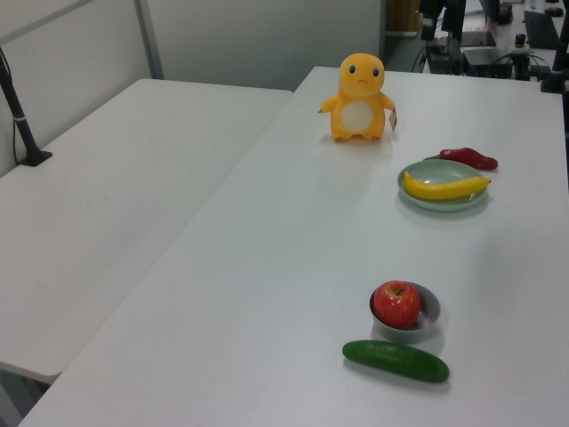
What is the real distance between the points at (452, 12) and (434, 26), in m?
0.093
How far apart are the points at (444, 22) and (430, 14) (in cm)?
12.2
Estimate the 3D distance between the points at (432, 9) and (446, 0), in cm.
4.2
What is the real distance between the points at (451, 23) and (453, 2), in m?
0.036
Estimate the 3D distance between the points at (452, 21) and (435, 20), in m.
0.094
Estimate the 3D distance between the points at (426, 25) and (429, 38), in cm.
2.4
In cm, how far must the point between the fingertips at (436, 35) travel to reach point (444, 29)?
4.4
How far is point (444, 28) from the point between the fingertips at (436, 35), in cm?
4.4
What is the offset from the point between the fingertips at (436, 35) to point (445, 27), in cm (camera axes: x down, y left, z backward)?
-2.4, -2.4, -2.8
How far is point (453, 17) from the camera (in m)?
0.976
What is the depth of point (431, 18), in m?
0.899
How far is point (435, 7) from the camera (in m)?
0.880
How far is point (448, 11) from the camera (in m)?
0.977
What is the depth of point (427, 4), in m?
0.905
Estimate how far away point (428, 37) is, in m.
0.919
